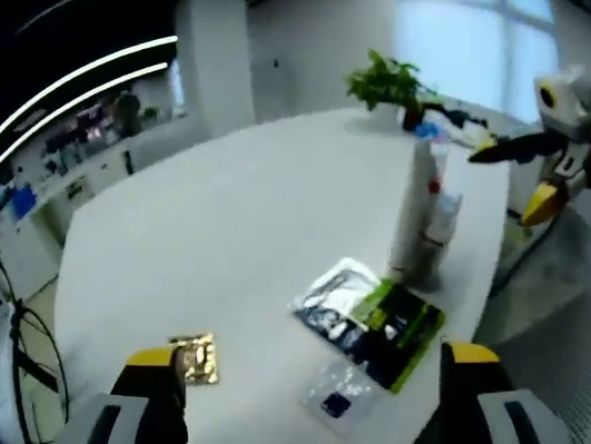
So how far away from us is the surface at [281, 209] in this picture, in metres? 0.447 metres.
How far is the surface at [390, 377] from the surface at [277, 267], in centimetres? 20.4 centimetres.
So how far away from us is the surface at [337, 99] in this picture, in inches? 98.5 inches.
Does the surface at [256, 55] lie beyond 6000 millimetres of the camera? Nope.
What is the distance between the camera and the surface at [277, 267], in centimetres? 32.3 centimetres.
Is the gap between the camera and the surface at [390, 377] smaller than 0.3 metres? Yep.
